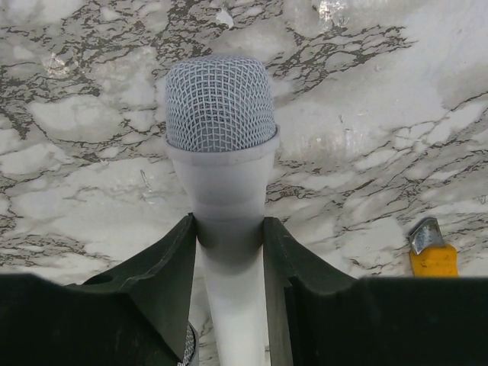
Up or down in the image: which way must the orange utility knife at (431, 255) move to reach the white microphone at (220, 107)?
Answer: up
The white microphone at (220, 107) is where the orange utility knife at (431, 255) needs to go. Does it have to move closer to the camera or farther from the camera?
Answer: closer
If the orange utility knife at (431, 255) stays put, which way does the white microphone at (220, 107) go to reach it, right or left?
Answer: right
